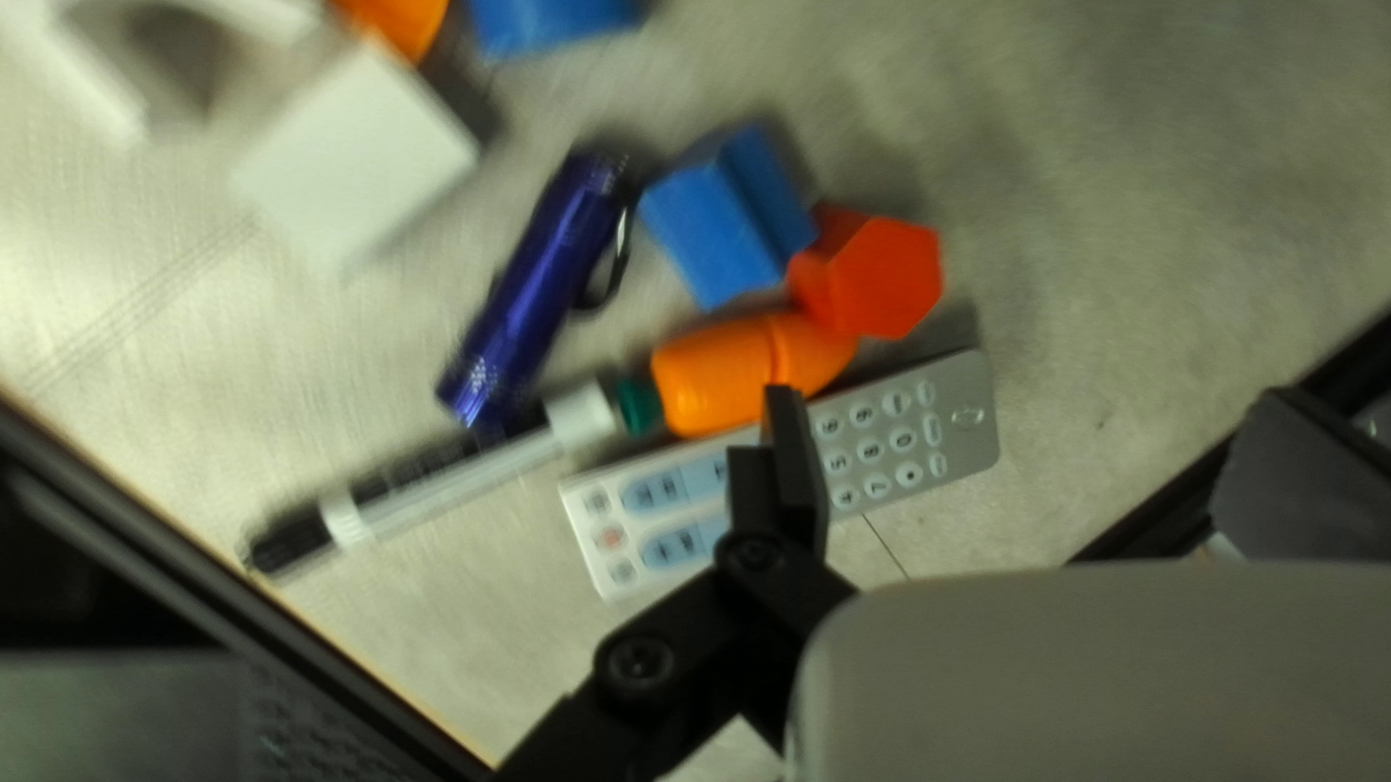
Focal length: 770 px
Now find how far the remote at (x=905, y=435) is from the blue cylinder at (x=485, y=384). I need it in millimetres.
Roughly 141 millimeters in a straight line.
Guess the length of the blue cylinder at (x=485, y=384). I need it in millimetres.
Roughly 86 millimeters.
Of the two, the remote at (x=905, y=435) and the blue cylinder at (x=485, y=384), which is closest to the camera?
The blue cylinder, it seems.
